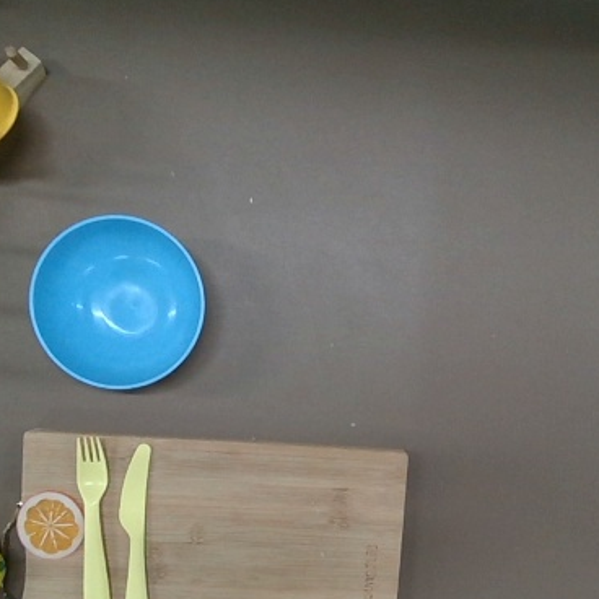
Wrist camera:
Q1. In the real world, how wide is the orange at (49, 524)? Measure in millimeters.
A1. 57 millimeters

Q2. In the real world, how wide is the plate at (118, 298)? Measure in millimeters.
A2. 133 millimeters

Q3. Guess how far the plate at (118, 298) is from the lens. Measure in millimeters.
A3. 525 millimeters

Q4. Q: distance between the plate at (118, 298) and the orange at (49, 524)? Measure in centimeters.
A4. 20.0 centimeters

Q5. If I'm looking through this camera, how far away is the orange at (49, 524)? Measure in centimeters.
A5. 53.3 centimeters

